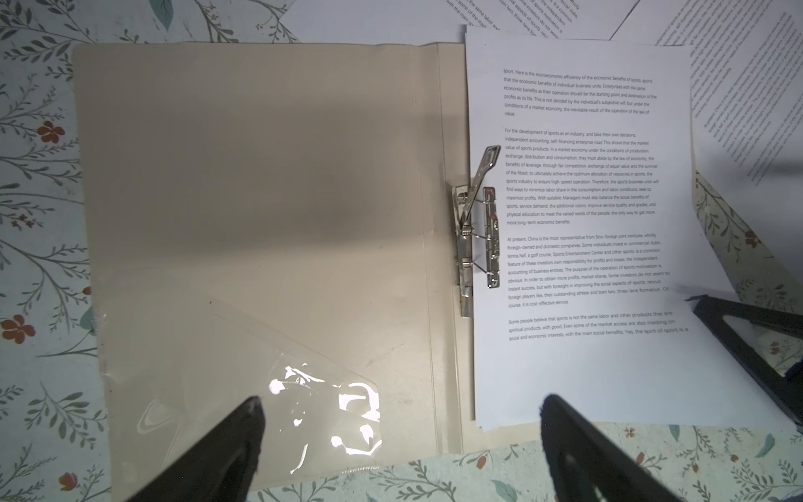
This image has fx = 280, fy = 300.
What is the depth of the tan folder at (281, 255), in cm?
20.0
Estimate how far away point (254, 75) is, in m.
0.207
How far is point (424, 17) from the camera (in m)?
0.222
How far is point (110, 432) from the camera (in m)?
0.198
